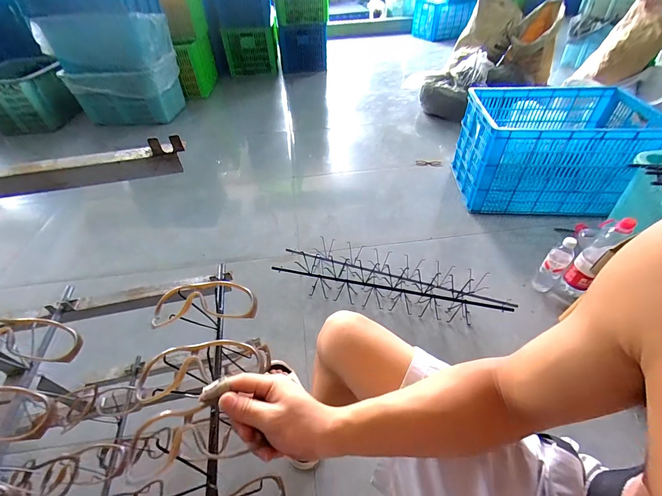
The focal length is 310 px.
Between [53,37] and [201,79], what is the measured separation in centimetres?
76.1

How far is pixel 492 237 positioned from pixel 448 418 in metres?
1.079

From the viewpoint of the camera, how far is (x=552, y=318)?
3.143 feet

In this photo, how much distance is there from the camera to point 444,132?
2.200 metres

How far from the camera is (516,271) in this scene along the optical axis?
1.196 metres

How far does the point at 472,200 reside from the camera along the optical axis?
1.308 m

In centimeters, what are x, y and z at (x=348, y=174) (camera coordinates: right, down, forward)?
(9.1, -37.5, 155.9)

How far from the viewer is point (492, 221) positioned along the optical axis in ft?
4.264

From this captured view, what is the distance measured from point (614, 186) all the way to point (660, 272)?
4.668ft

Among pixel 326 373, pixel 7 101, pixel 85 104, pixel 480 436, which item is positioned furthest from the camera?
pixel 85 104

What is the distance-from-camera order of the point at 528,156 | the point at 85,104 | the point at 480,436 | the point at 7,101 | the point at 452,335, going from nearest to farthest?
the point at 480,436 → the point at 452,335 → the point at 528,156 → the point at 7,101 → the point at 85,104

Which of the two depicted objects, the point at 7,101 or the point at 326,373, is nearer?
the point at 326,373

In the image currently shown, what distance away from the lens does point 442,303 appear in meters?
0.962

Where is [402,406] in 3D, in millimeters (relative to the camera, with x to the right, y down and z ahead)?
(76, 167, 324)

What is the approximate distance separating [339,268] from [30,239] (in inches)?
51.45

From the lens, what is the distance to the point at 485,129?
1.242 m

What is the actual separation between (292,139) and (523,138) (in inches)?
59.42

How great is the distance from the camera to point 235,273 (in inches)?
42.87

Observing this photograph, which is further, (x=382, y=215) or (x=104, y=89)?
(x=104, y=89)

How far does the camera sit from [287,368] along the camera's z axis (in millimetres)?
738

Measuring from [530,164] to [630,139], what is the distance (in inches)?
14.45

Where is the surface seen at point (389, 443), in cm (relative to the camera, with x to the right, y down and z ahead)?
(6.0, 20.0, 31.4)

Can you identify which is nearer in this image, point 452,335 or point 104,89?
point 452,335
